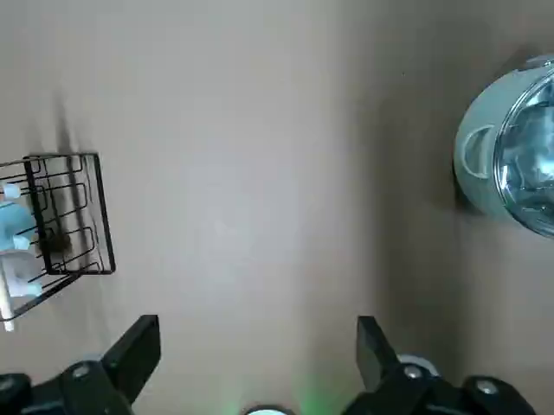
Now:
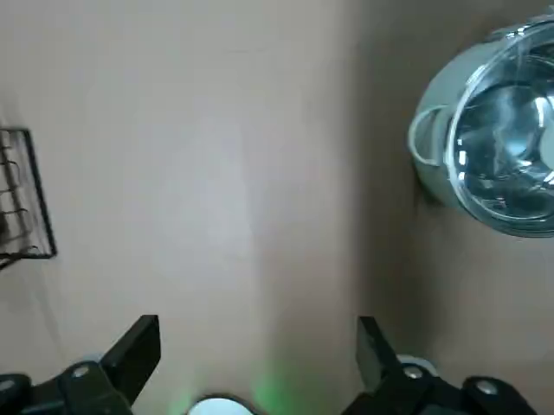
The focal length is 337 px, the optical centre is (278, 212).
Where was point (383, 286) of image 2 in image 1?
[428, 295]
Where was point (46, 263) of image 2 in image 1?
[104, 278]
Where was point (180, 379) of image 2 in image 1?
[229, 391]
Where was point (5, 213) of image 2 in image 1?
[70, 233]
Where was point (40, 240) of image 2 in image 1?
[101, 257]
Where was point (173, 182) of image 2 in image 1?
[230, 200]
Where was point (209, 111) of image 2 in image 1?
[266, 134]
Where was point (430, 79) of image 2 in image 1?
[468, 102]
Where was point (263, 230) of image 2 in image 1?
[314, 243]
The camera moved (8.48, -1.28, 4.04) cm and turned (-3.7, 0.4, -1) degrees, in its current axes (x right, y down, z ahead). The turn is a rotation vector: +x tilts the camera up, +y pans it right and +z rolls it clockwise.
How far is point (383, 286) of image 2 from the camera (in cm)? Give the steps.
Match in image 1: (428, 295)
Lens distortion: small
With the camera's turn undone = (428, 295) rotated by (3.7, -0.4, 1) degrees = (422, 275)
Shift in x = 422 - 383 = 39 px
Pixels from centre = 422 - 278 = 144 px
Depth = (focal length × move right - pixels from centre × move ahead) / shift = (337 × 8.48 - 144 × 4.04) / 39 = (2857.76 - 581.76) / 39 = 2276 / 39 = 58.4 cm
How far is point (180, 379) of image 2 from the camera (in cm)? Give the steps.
Match in image 1: (229, 391)
Lens distortion: small
With the camera's turn undone = (229, 391) rotated by (3.7, -0.4, 1) degrees = (225, 363)
Shift in x = 225 - 180 = 45 px
Pixels from centre = 225 - 278 = -53 px
Depth = (focal length × move right - pixels from centre × move ahead) / shift = (337 × 8.48 - (-53) × 4.04) / 45 = (2857.76 - (-214.12)) / 45 = 3071.88 / 45 = 68.3 cm
